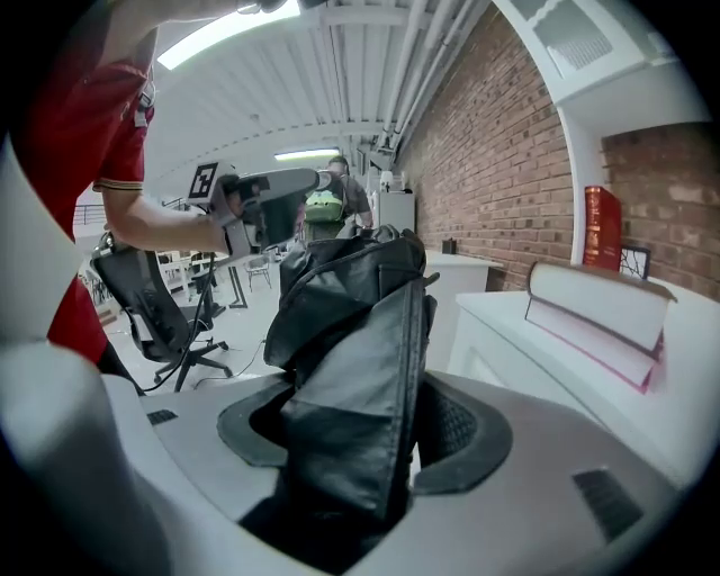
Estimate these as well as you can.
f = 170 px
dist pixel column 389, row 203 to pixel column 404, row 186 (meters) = 0.84
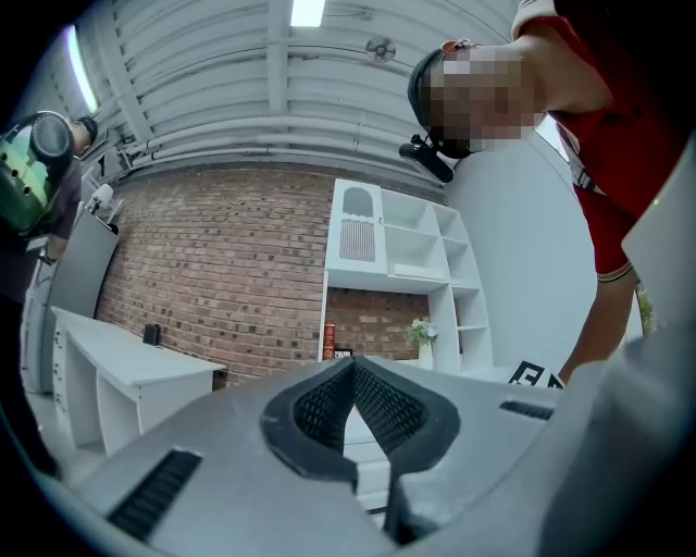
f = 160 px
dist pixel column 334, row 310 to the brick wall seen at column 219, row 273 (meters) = 0.82
